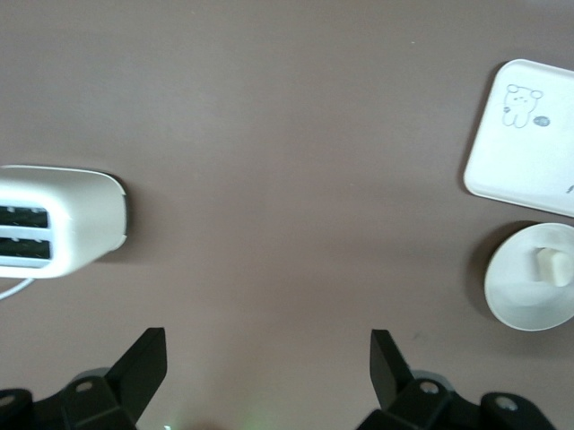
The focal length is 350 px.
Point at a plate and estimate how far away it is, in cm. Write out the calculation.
Pixel: (515, 292)
Edges: (529, 227), (529, 331)
Span in the image = 331 - 227 = 104 px
Actual span: about 19.2 cm
Depth = focal length * actual span / span in the image = 350 * 19.2 / 104 = 64.6 cm
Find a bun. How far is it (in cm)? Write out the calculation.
Pixel: (552, 266)
Edges: (554, 250), (554, 285)
Span in the image = 285 - 250 = 35 px
Actual span: about 5.9 cm
Depth = focal length * actual span / span in the image = 350 * 5.9 / 35 = 59.0 cm
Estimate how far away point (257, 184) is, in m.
0.586
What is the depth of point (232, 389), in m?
0.669
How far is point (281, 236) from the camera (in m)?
0.606
